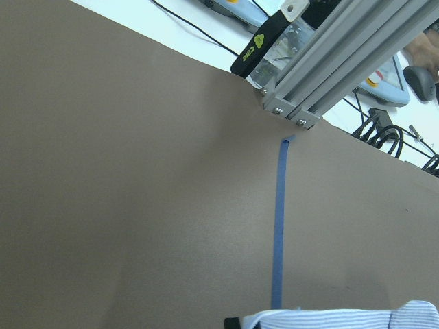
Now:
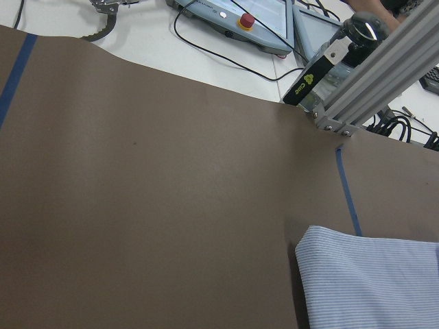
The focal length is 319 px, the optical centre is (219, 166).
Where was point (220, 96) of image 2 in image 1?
[135, 42]
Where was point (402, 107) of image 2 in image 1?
[409, 126]
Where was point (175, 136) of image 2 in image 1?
[39, 70]
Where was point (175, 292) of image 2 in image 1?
out of view
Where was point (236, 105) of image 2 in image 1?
[154, 57]
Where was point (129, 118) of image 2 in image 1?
out of view
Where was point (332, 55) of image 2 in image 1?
[289, 9]
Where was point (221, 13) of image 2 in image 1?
out of view
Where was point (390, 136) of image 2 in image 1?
[379, 148]
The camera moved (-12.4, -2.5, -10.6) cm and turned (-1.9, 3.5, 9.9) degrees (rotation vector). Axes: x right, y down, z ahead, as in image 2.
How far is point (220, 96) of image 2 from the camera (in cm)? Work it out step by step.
Match in image 1: (135, 42)
Lens distortion: small
Without the rotation = (135, 42) rotated by (1.9, -3.5, -9.9) degrees = (91, 46)
Parallax in x = 91 − 220 = -129 px
Pixels from centre = 91 − 219 = -128 px
Depth = (focal length × move right − pixels from centre × move ahead) ÷ parallax = (319 × (-12.4) − (-128) × (-10.6)) ÷ (-129) = (-3955.6 − 1356.8) ÷ (-129) = -5312.4 ÷ (-129) = 41.2 cm
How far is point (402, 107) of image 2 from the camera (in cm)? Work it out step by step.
Match in image 1: (409, 126)
Lens distortion: small
Without the rotation = (409, 126) rotated by (1.9, -3.5, -9.9) degrees = (374, 87)
Parallax in x = 374 − 402 = -28 px
Pixels from centre = 374 − 219 = 155 px
Depth = (focal length × move right − pixels from centre × move ahead) ÷ parallax = (319 × (-12.4) − 155 × (-10.6)) ÷ (-28) = (-3955.6 − (-1643)) ÷ (-28) = -2312.6 ÷ (-28) = 82.6 cm
